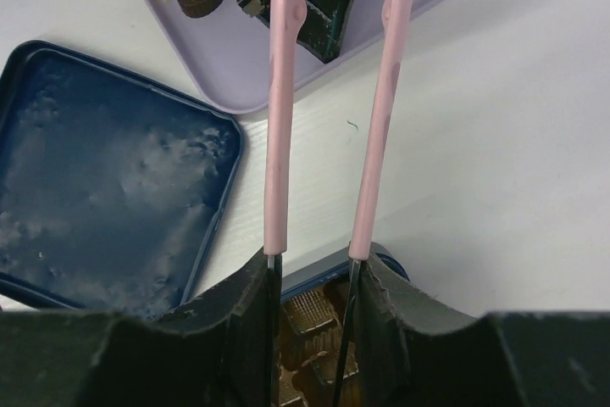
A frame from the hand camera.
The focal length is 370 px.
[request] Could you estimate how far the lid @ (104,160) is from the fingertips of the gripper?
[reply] Around 0.209 m.
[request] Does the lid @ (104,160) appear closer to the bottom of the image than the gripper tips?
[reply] No.
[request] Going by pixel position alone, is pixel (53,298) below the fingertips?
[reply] Yes.
